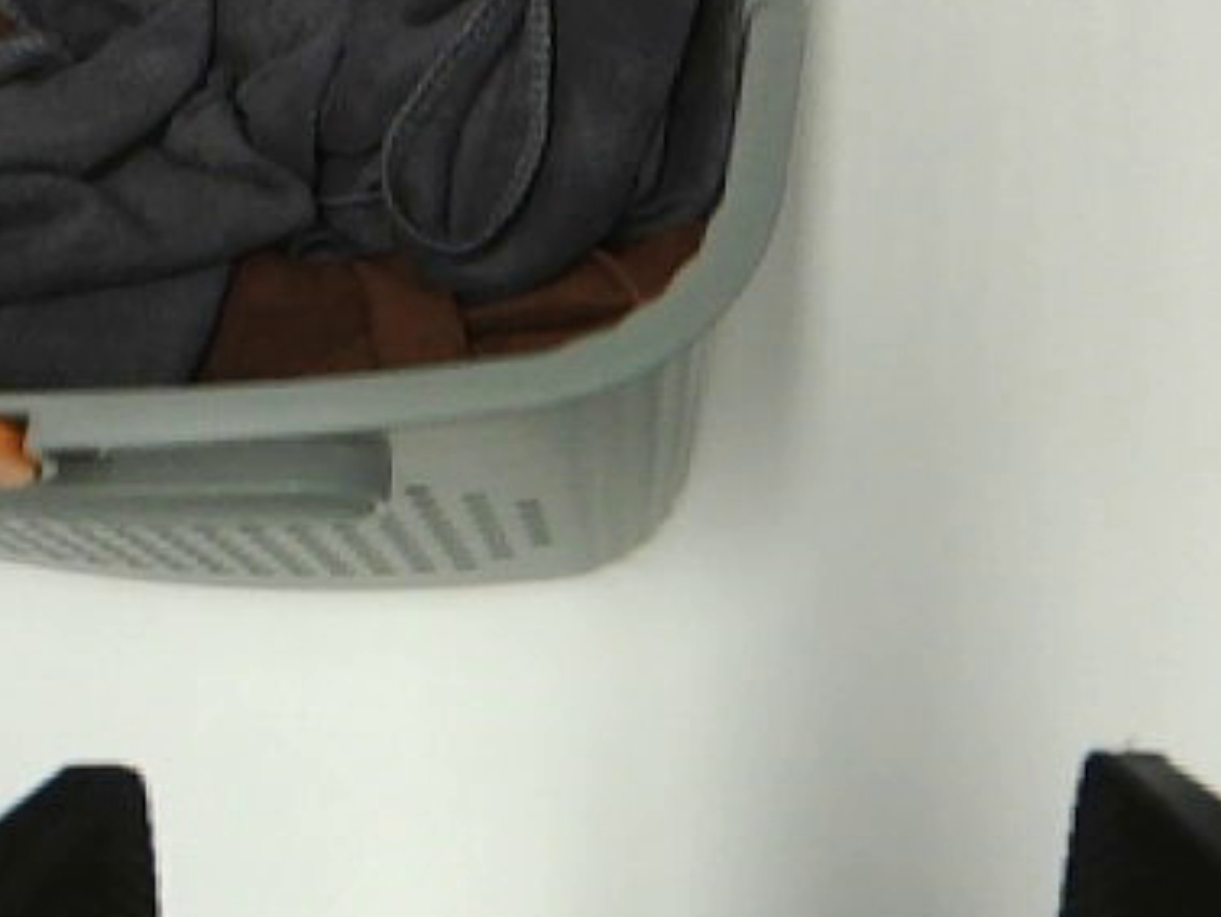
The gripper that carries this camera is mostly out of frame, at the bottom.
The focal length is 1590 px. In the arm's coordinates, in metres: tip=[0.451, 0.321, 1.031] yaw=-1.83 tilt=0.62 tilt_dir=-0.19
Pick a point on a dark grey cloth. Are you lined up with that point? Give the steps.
Dark grey cloth: pixel (412, 46)
Going straight down, the gripper lands at: (638, 873)
Error right in the image ~ -0.061 m
Error up in the image ~ 0.217 m
Image right, in the arm's axes = (cos(yaw), sin(yaw)) = (cos(-1.83), sin(-1.83)) = (-0.256, -0.967)
Image up, in the arm's axes = (-sin(yaw), cos(yaw)) = (0.967, -0.256)
Move = error right * image right + error up * image up = -0.061 * (-0.256, -0.967) + 0.217 * (0.967, -0.256) = (0.225, 0.003) m
Target = tip + move = (0.451, 0.321) + (0.225, 0.003) = (0.676, 0.324) m
Distance to move = sqrt(0.225**2 + 0.003**2) = 0.225 m
Lined up (within 0.02 m)? 0.225 >= 0.02, so no
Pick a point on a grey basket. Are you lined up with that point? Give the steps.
Grey basket: pixel (516, 468)
Going straight down, the gripper lands at: (638, 873)
Error right in the image ~ -0.021 m
Error up in the image ~ 0.073 m
Image right, in the arm's axes = (cos(yaw), sin(yaw)) = (cos(-1.83), sin(-1.83)) = (-0.256, -0.967)
Image up, in the arm's axes = (-sin(yaw), cos(yaw)) = (0.967, -0.256)
Move = error right * image right + error up * image up = -0.021 * (-0.256, -0.967) + 0.073 * (0.967, -0.256) = (0.076, 0.002) m
Target = tip + move = (0.451, 0.321) + (0.076, 0.002) = (0.527, 0.323) m
Distance to move = sqrt(0.076**2 + 0.002**2) = 0.076 m
Lined up (within 0.02 m)? 0.076 >= 0.02, so no
